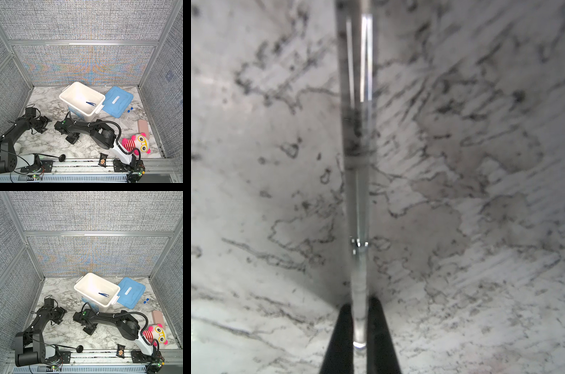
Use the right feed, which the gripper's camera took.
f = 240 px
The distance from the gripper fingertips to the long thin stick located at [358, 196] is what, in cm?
~5.4 centimetres
